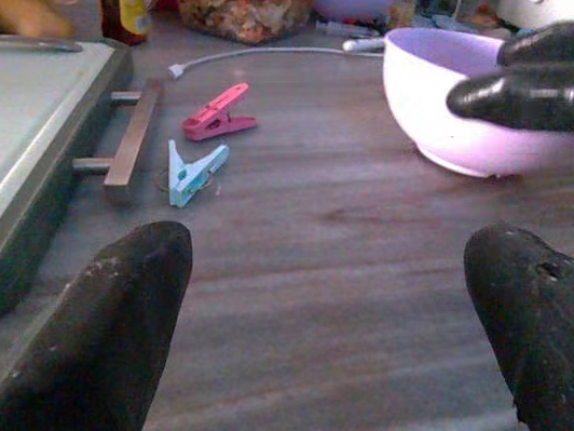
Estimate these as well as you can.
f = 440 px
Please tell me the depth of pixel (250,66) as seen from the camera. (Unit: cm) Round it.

38 centimeters

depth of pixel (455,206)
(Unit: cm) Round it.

23 centimeters

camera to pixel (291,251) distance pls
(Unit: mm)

193 millimeters

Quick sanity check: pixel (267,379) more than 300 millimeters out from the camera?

nope

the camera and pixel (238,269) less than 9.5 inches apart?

yep

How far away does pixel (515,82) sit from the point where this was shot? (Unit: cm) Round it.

17 centimeters

